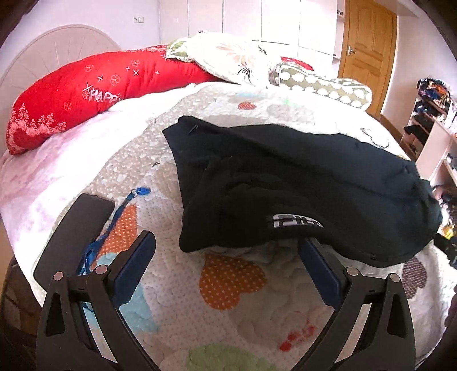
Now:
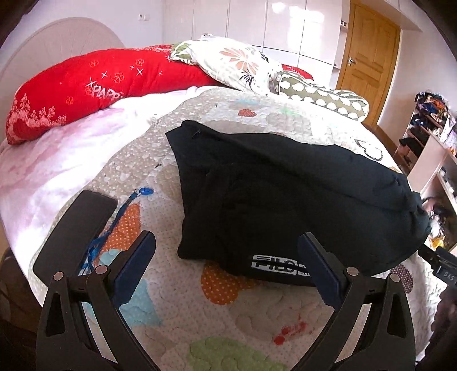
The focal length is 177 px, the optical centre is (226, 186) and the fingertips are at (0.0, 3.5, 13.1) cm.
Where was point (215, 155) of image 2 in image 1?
[213, 150]
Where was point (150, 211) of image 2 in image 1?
[146, 211]
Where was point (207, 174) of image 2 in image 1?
[206, 169]
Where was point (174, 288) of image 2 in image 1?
[171, 292]
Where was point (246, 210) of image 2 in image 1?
[246, 205]
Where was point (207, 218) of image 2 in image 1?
[204, 216]
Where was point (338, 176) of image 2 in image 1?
[344, 166]
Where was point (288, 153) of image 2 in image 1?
[290, 144]
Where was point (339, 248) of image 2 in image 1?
[349, 241]
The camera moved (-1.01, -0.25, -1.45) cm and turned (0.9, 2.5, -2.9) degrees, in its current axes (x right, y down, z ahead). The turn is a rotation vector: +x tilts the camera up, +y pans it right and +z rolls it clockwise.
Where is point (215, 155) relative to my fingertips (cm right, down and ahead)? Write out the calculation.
Same point in image 1: (213, 150)
Lens distortion: small
Corrected for the turn = (213, 150) rotated by (-0.9, -2.5, 2.9) degrees = (207, 152)
Shift in x = 207 - 215 = -8 px, too small to triangulate
Depth ≈ 26.5 cm
Right of the camera = (x - centre x) × depth / focal length = (215 - 226) × 26.5 / 177 = -1.6 cm
Down from the camera = (y - centre y) × depth / focal length = (155 - 186) × 26.5 / 177 = -4.6 cm
From the fingertips = (right, down, depth) - fingertips = (-1.6, -4.6, 26.5) - (0.0, 3.5, 13.1) = (-1.6, -8.1, 13.4) cm
Is that point where the fingertips would close? no
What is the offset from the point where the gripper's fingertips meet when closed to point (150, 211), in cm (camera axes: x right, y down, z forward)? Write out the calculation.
Same point in image 1: (146, 211)
Lens distortion: small
Corrected for the turn = (146, 211) rotated by (-0.9, -2.5, 2.9) degrees = (135, 210)
Shift in x = 135 - 150 = -15 px
Pixels from centre = 135 - 226 = -91 px
Depth = (focal length × move right - pixels from centre × move ahead) / shift = (177 × (-1.01) - (-91) × (-1.45)) / (-15) = (-178.77 - 131.95) / (-15) = -310.72 / (-15) = 20.7 cm
Right of the camera ≈ -9.6 cm
Down from the camera ≈ 3.1 cm
From the fingertips = (right, down, depth) - fingertips = (-9.6, 3.1, 20.7) - (0.0, 3.5, 13.1) = (-9.6, -0.4, 7.6) cm
Is that point where the fingertips would close? no
